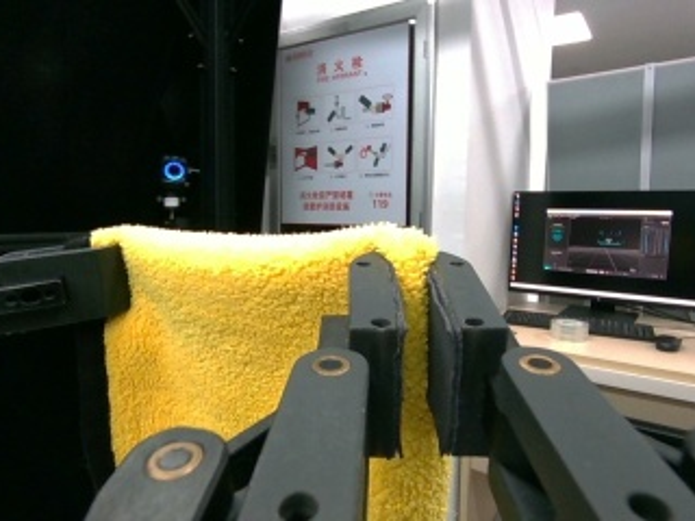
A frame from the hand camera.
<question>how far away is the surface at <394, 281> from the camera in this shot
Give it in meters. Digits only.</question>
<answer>0.100</answer>
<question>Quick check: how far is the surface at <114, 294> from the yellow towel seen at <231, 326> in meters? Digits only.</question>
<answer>0.052</answer>
